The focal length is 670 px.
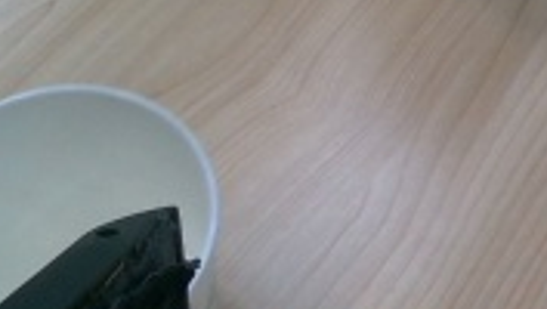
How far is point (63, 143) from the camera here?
0.197 m

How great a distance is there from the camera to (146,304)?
0.281ft

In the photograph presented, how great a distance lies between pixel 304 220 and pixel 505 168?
0.271 ft

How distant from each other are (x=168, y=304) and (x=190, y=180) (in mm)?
102

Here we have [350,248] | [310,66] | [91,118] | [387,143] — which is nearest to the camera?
[91,118]

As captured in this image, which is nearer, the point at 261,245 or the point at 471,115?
the point at 261,245

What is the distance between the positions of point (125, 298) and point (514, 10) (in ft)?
0.862

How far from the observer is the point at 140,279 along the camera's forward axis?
0.282 ft

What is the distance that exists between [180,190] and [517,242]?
4.99 inches

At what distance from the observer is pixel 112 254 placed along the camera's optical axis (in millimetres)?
84

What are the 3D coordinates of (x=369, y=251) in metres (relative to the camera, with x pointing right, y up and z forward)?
(0.035, -0.036, 0.243)

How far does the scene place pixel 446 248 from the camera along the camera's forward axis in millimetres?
242

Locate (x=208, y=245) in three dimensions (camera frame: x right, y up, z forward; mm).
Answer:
(-14, -22, 162)

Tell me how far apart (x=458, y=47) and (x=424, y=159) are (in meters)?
0.058

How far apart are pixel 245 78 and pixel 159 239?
196mm

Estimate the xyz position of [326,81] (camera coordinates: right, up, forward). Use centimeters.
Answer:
(2.3, 2.9, 28.1)

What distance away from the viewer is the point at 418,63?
284 millimetres

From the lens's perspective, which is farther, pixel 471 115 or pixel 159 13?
pixel 159 13

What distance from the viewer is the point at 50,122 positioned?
19.1cm

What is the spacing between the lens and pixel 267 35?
0.294m

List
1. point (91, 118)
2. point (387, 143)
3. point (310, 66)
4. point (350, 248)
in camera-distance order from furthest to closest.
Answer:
1. point (310, 66)
2. point (387, 143)
3. point (350, 248)
4. point (91, 118)

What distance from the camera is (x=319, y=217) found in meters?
0.252
